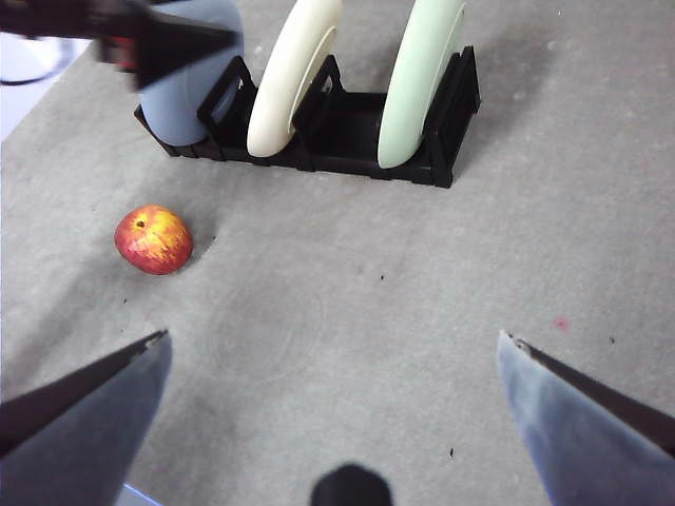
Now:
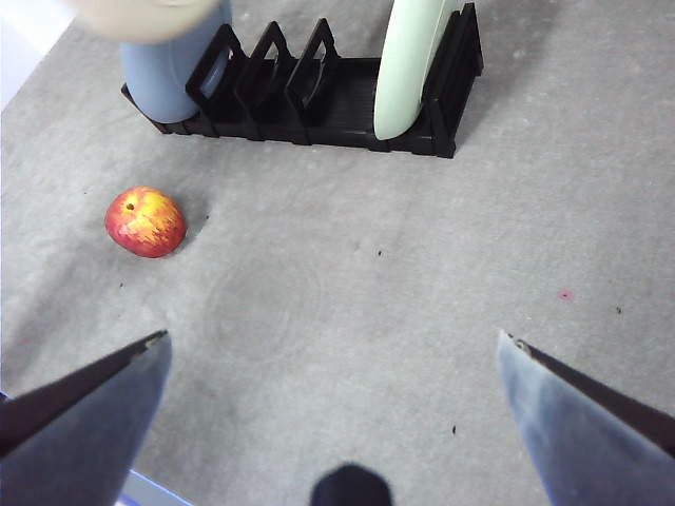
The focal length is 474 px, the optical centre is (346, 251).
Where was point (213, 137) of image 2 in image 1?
[221, 161]
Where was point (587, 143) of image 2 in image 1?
[583, 181]
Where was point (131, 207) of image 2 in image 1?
[141, 224]
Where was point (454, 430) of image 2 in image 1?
[451, 453]
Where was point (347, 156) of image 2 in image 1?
[353, 184]
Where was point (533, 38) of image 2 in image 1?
[532, 82]
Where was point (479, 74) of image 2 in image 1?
[476, 111]
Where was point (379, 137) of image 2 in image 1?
[381, 166]
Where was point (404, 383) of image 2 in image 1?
[403, 405]
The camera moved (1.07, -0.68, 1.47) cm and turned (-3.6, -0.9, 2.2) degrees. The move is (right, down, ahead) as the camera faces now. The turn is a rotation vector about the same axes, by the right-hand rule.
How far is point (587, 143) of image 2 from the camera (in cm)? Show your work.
In image 1: (583, 181)
Lens distortion: small
Corrected for the turn = (583, 181) rotated by (3.6, 0.9, -2.2) degrees = (592, 140)
Parallax in x = 592 - 587 = 5 px, too small to triangulate
Estimated depth ~ 42.0 cm
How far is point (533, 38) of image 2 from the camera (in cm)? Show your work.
In image 1: (532, 82)
Lens distortion: small
Corrected for the turn = (532, 82) rotated by (3.6, 0.9, -2.2) degrees = (538, 39)
Parallax in x = 538 - 533 = 5 px, too small to triangulate
Estimated depth ~ 49.5 cm
